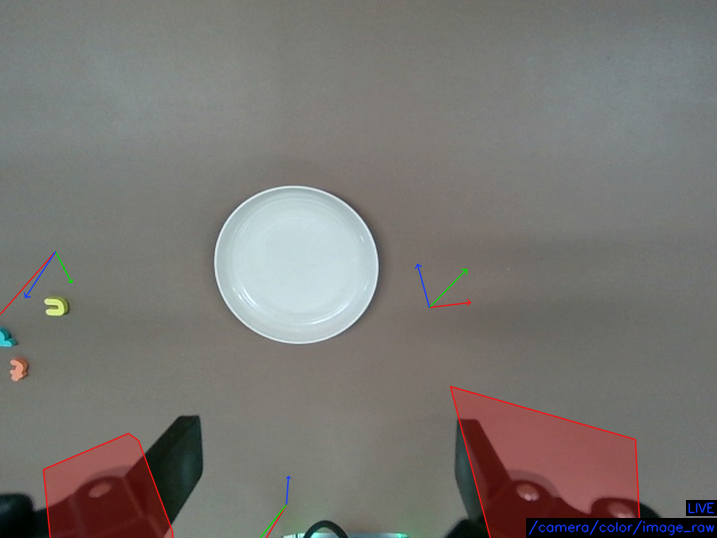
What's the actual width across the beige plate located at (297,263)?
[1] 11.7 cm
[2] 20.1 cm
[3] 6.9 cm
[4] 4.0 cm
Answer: [2] 20.1 cm
